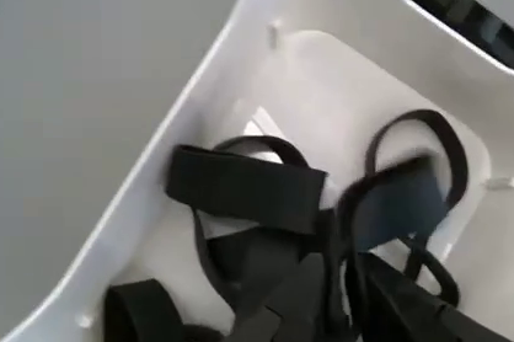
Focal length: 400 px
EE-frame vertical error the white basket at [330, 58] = 5 cm up
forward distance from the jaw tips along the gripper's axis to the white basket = 10 cm
